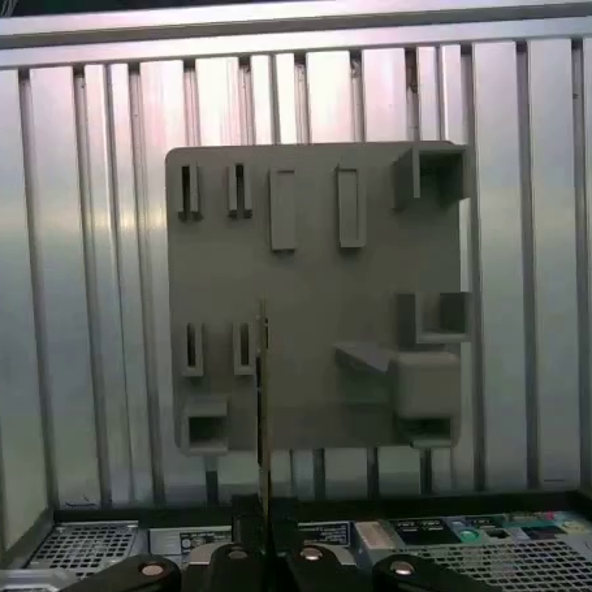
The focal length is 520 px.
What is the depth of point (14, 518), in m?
0.38
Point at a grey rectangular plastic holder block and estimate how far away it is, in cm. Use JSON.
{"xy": [293, 227], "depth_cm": 35.4}
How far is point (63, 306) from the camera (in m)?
0.38
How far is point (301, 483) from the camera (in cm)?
38.0
